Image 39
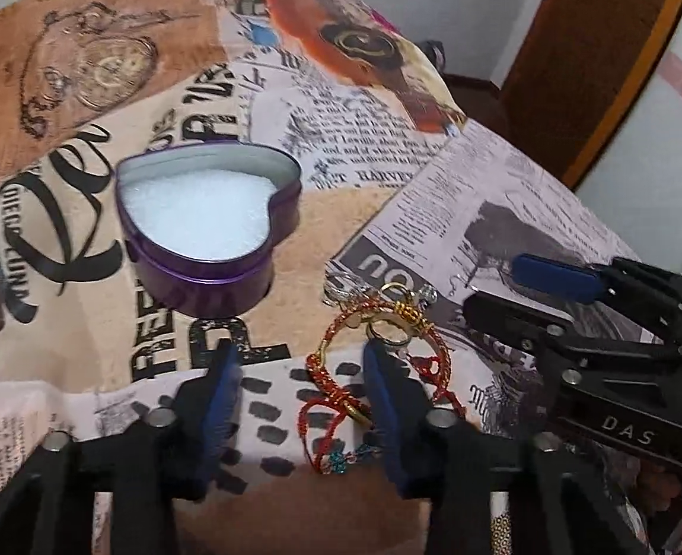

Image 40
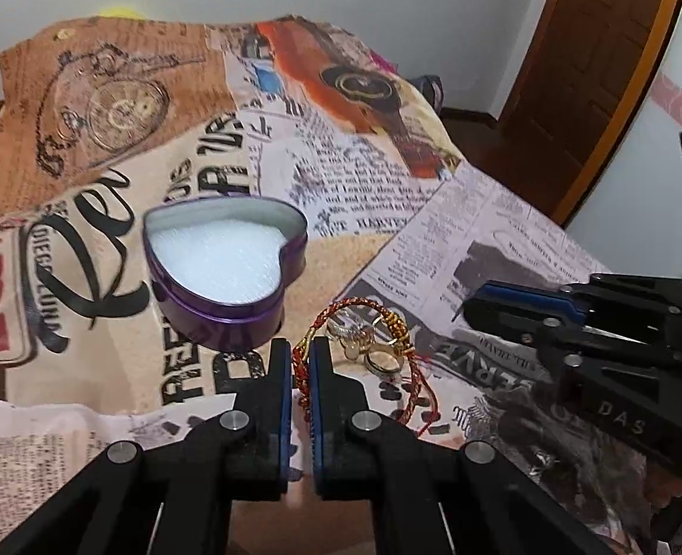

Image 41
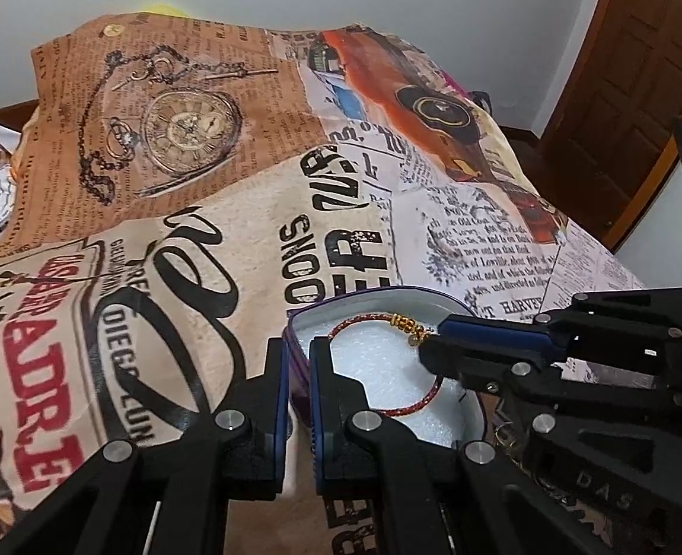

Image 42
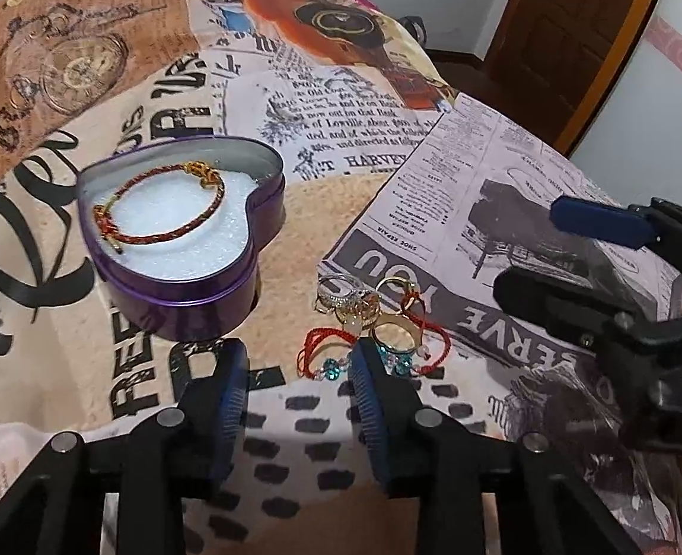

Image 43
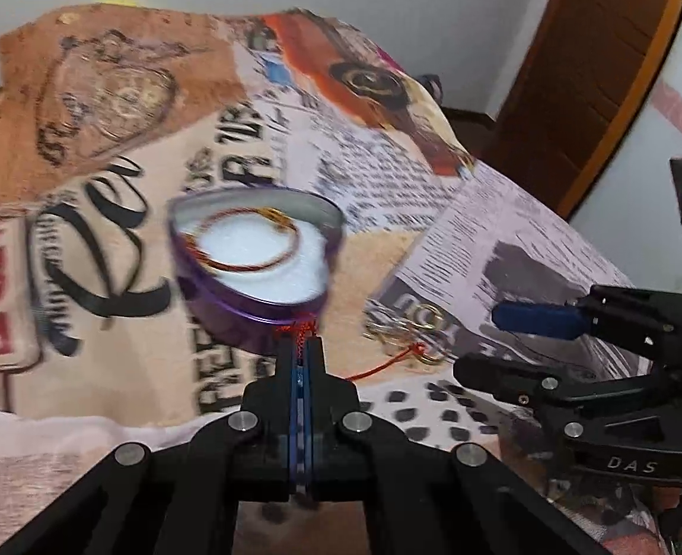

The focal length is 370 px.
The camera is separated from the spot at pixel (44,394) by 12.5 cm.
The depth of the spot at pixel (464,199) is 31.9 cm.
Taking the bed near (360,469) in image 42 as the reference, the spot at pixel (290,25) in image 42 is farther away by 37.4 cm.
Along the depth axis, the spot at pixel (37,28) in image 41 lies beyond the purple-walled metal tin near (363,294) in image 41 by 49.2 cm.
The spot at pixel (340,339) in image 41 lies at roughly 17.0 cm from the camera.
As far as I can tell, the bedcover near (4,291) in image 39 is 14.2 cm from the camera.
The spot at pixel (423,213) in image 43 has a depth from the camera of 28.7 cm.
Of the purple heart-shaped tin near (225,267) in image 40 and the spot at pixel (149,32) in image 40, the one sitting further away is the spot at pixel (149,32) in image 40.
